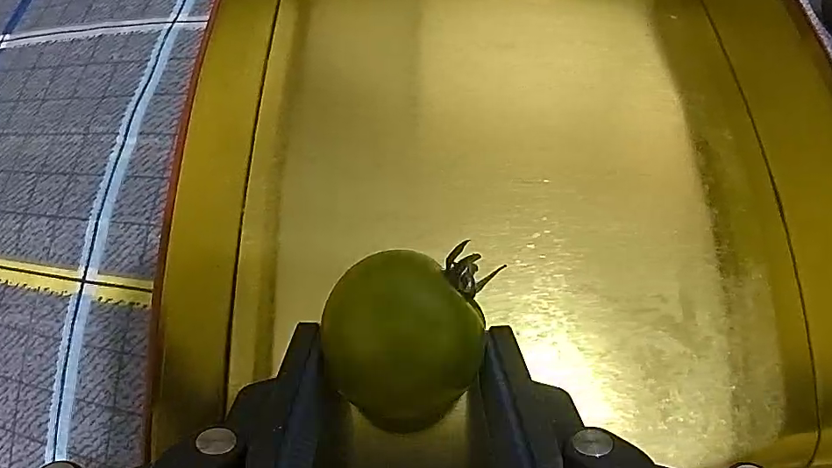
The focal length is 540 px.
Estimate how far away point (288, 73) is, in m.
0.178
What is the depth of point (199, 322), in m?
0.116
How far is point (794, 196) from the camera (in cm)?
14.2
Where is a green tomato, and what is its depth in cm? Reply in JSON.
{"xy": [401, 319], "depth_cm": 10.6}
